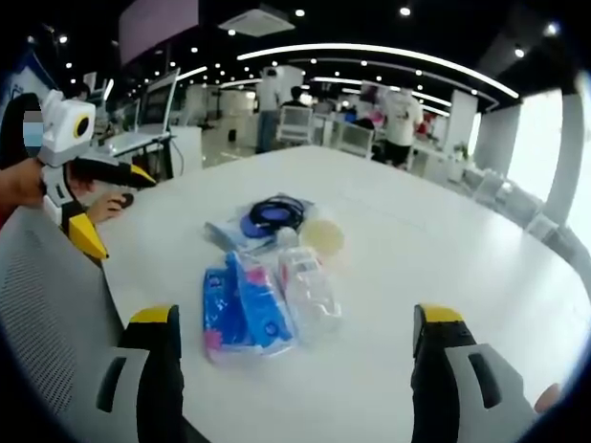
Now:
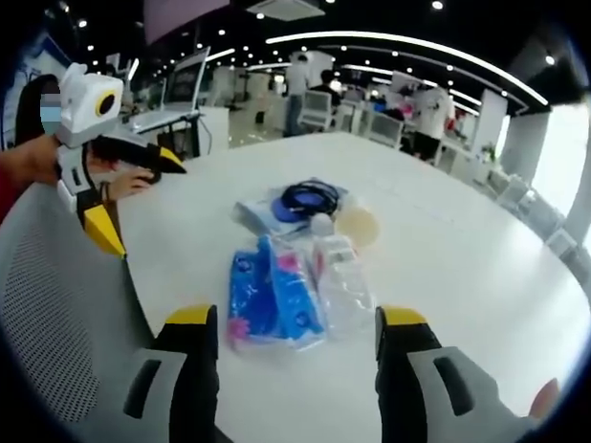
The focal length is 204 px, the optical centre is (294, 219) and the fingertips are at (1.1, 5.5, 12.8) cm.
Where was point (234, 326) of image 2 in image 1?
[208, 338]
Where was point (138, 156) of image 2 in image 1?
[112, 175]
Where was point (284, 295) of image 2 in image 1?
[252, 306]
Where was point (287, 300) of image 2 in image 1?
[255, 311]
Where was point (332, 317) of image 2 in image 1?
[300, 324]
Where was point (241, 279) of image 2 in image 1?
[213, 295]
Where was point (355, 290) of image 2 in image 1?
[319, 297]
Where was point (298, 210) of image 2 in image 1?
[264, 225]
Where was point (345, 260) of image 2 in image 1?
[309, 270]
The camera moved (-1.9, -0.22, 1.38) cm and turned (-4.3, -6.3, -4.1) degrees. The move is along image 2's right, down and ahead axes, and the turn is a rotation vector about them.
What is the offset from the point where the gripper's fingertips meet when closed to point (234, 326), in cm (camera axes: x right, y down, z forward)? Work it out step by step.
Match in image 1: (208, 338)
Lens distortion: too large to triangulate
Estimated depth ≈ 17.6 cm
Right of the camera ≈ -6.0 cm
Down from the camera ≈ 10.7 cm
From the fingertips = (right, down, depth) − fingertips = (-6.0, 10.7, 17.6) − (1.1, 5.5, 12.8) = (-7.1, 5.2, 4.8) cm
Is that point where the fingertips would close? no
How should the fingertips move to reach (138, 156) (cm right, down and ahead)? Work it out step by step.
Match in image 1: (112, 175)
Lens distortion: too large to triangulate
Estimated depth ≈ 19.0 cm
Right of the camera ≈ -19.6 cm
Down from the camera ≈ -7.9 cm
From the fingertips = (right, down, depth) − fingertips = (-19.6, -7.9, 19.0) − (1.1, 5.5, 12.8) = (-20.7, -13.4, 6.2) cm
Is that point where the fingertips would close? no
